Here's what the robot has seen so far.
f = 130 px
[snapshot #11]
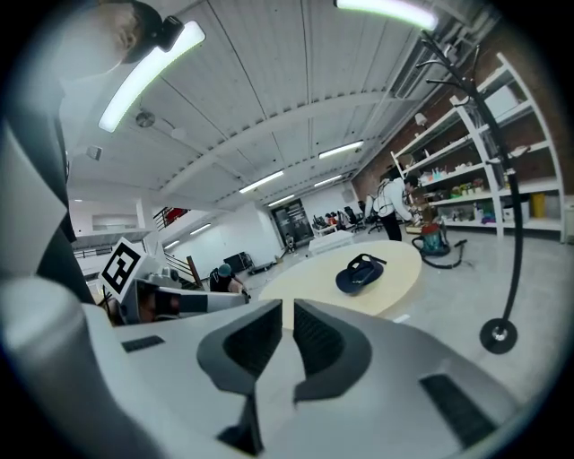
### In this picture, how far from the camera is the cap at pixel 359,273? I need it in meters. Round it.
0.6 metres.

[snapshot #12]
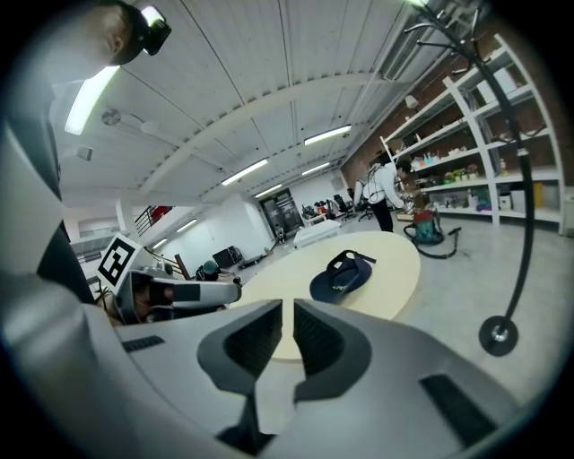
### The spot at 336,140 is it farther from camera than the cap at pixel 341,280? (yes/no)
Yes.

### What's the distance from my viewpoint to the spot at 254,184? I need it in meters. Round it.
5.0 metres.

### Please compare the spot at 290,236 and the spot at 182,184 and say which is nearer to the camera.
The spot at 182,184.

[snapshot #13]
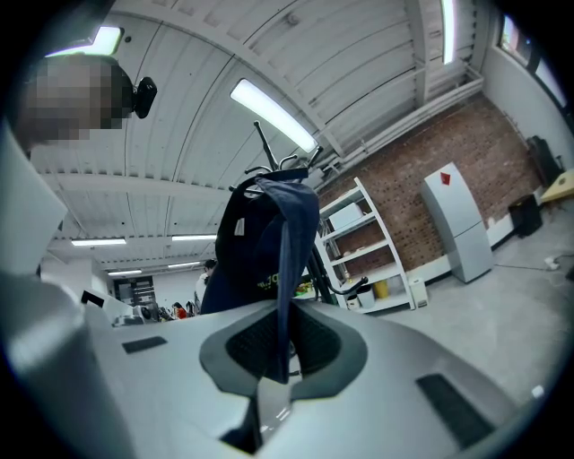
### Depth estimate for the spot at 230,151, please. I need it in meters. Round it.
1.6 metres.

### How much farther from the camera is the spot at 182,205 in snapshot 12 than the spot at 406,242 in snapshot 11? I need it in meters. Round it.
0.8 metres.

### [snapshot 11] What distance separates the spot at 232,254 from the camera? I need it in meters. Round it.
5.0 metres.

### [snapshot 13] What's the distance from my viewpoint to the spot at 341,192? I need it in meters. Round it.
2.6 metres.

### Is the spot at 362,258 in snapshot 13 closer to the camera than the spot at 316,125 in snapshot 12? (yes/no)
Yes.

